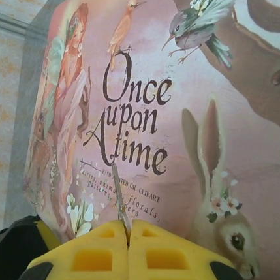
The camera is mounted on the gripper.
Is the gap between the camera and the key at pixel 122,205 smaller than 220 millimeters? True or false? True.
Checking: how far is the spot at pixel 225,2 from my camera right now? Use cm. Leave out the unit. 8.5
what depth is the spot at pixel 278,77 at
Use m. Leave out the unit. 0.069
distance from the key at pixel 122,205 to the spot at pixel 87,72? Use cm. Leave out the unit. 8.8
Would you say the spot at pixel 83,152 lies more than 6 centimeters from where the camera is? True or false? True.
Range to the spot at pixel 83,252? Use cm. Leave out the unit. 7.1
